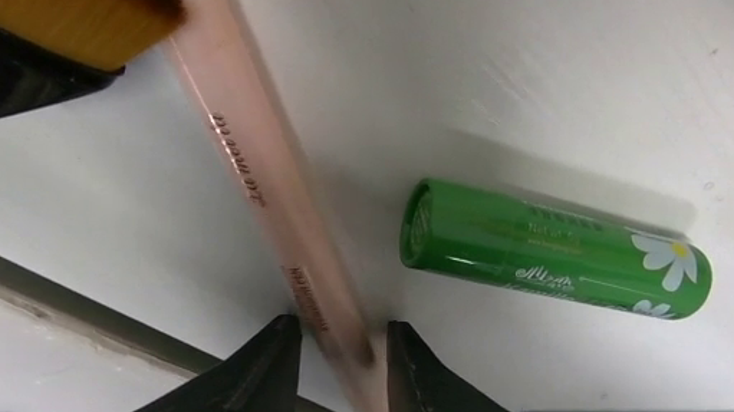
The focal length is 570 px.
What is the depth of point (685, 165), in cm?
11.9
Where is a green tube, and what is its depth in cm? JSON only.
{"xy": [474, 234], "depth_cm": 11.0}
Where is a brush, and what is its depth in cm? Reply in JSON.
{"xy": [28, 9], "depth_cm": 7.1}
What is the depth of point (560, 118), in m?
0.110
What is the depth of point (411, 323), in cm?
15.0
